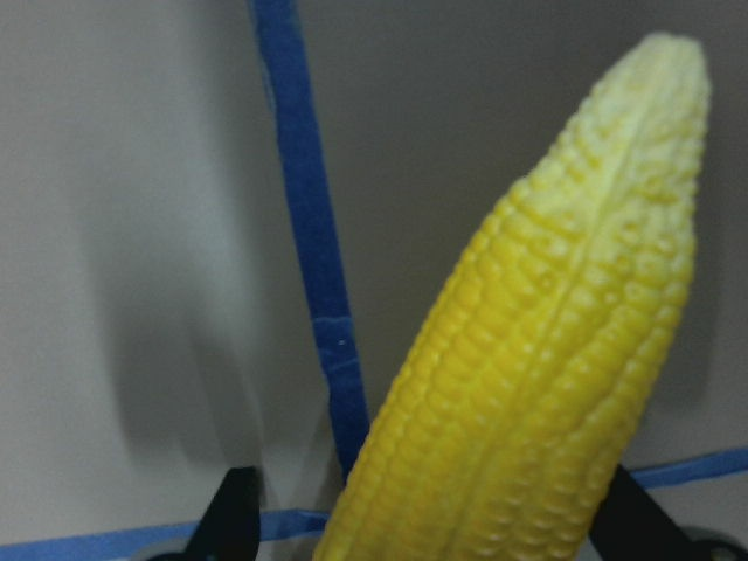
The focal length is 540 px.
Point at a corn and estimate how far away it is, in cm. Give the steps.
Pixel: (507, 420)
Edges: (452, 276), (657, 371)
Apparent size = sqrt((657 - 452)^2 + (371 - 276)^2) = 226 px
Physical size ≈ 4.2 cm
Depth = focal length * physical size / apparent size = 540 * 4.2 / 226 = 10.0 cm
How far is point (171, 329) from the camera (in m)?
0.139
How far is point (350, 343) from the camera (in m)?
0.141
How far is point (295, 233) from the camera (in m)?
0.132
